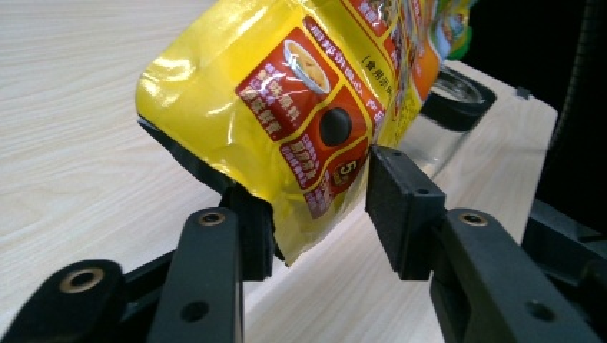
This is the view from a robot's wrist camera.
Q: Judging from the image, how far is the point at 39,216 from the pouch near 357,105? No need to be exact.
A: ~0.19 m
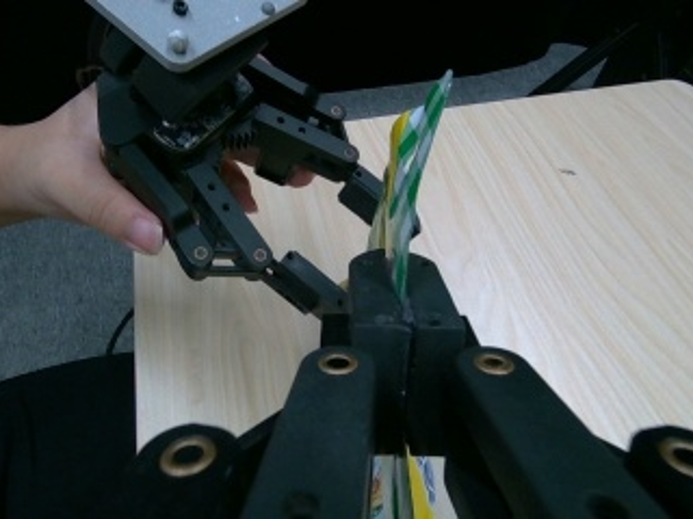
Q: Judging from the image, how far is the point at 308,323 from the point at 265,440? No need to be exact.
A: ~0.26 m
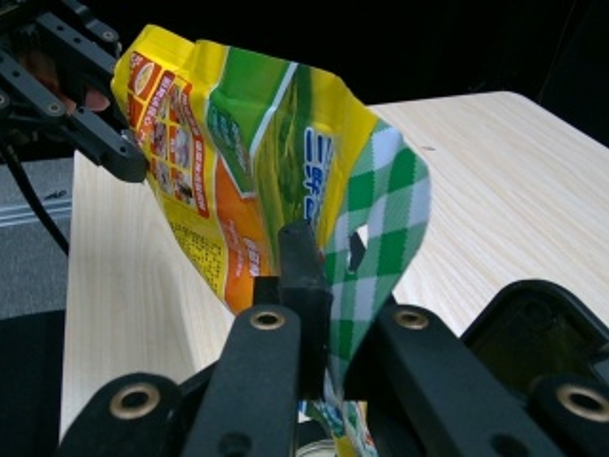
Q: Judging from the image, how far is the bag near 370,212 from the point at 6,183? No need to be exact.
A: ~1.52 m
